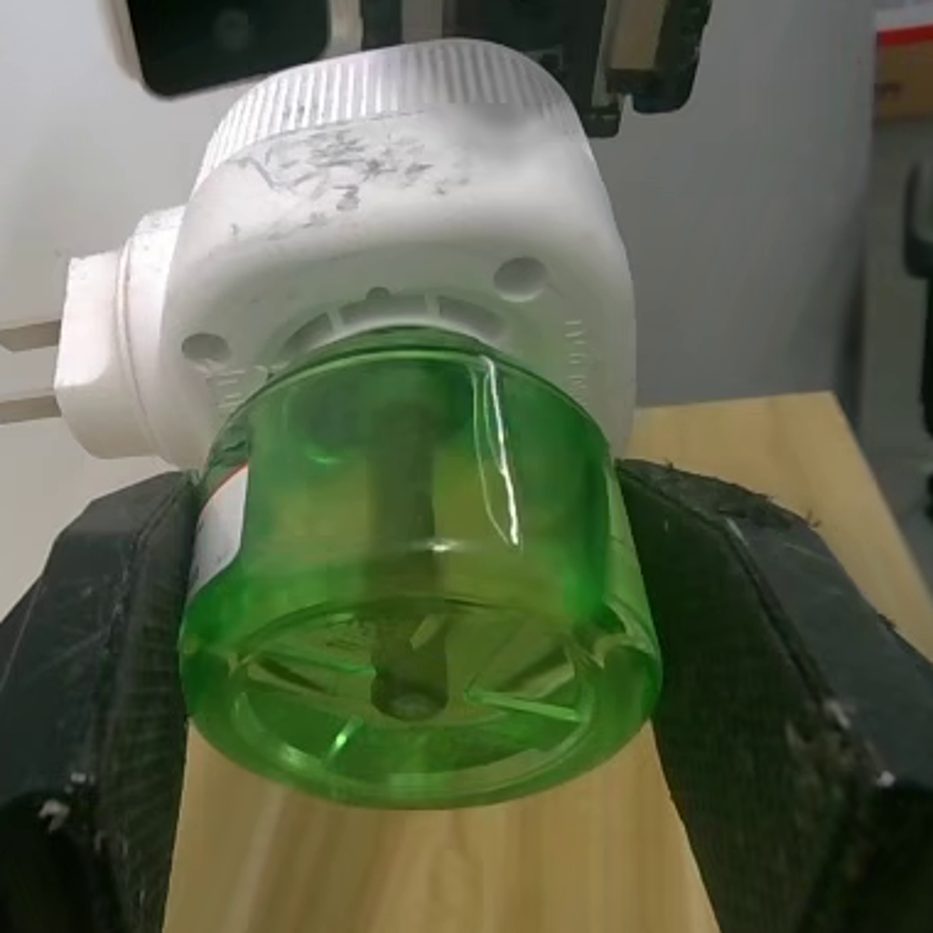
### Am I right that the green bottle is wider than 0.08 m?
No.

